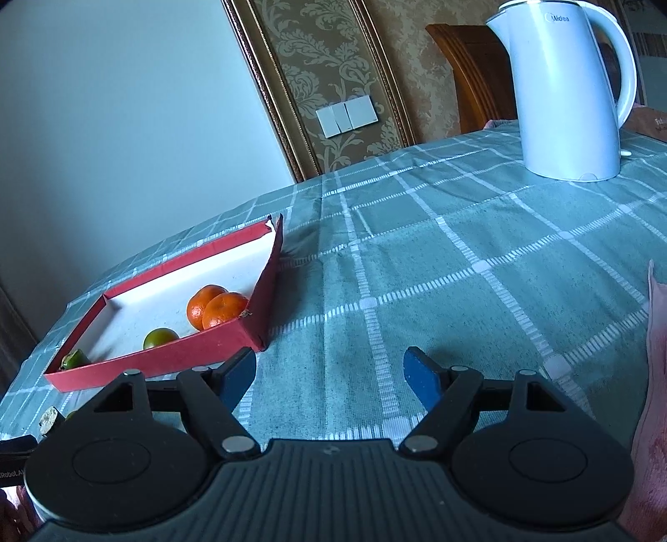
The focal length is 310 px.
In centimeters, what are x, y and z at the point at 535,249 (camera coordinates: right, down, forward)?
(16.0, -2.3, 20.4)

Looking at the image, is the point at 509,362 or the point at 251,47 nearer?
the point at 509,362

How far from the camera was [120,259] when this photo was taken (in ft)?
2.810

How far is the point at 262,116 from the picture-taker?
816 mm

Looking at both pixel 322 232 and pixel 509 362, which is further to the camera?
pixel 322 232

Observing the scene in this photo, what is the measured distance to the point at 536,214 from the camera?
243 millimetres

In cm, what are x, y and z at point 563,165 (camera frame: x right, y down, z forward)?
(27.2, -13.2, 27.1)

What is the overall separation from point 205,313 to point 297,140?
707mm

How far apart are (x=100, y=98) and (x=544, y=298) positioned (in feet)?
3.676

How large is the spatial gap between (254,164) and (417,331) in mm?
829

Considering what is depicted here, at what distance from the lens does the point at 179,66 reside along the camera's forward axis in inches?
26.70

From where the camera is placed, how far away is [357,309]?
225 mm

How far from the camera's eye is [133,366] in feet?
0.736

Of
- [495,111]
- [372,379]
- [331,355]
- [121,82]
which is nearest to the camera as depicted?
[372,379]

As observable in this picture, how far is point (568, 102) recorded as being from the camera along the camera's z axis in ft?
0.750

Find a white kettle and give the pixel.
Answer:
[571,91]

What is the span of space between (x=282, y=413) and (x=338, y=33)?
3.147 feet

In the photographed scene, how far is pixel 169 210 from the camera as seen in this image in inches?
33.49
